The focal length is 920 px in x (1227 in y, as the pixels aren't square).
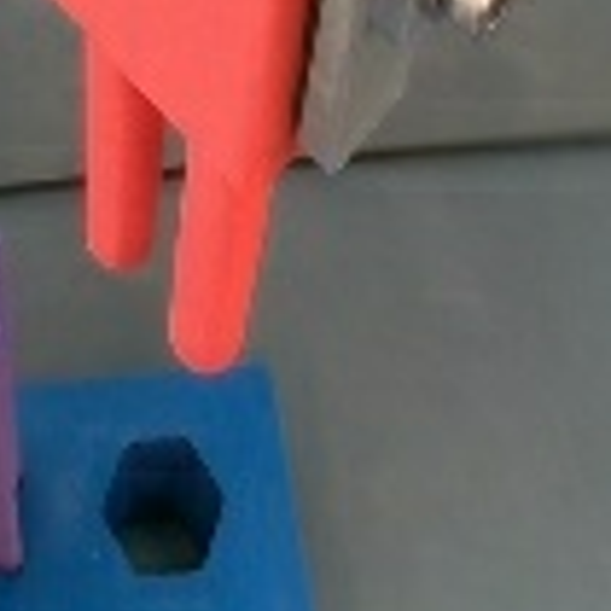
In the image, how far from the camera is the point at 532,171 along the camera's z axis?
0.510 metres

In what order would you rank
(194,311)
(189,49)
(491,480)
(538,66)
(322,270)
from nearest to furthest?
(189,49) → (194,311) → (491,480) → (322,270) → (538,66)

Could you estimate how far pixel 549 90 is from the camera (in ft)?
1.668

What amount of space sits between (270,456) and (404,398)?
0.335 feet

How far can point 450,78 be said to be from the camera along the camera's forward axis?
49.2cm

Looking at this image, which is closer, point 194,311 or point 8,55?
point 194,311

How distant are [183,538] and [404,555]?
0.298 ft

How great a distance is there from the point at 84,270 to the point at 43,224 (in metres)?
0.030

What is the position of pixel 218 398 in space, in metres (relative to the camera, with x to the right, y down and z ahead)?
(-0.034, 0.026, 0.353)

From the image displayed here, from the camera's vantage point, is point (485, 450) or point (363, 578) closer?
point (363, 578)

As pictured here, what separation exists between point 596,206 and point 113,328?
0.846 ft

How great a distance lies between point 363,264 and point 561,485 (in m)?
0.114

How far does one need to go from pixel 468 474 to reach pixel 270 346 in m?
0.094

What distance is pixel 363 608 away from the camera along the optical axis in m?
0.382

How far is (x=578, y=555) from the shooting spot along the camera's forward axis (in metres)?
0.410

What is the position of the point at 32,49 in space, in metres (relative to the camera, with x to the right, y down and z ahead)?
(-0.134, -0.094, 0.428)

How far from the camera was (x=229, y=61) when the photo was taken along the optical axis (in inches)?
4.71

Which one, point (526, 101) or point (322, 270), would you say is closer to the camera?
point (322, 270)

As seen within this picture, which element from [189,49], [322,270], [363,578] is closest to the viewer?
[189,49]

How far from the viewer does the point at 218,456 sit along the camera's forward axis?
342 millimetres

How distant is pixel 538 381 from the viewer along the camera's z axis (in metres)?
0.447

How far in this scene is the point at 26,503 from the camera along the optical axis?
32.0cm

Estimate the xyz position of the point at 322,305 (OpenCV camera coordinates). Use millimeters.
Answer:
(7, -1, 445)
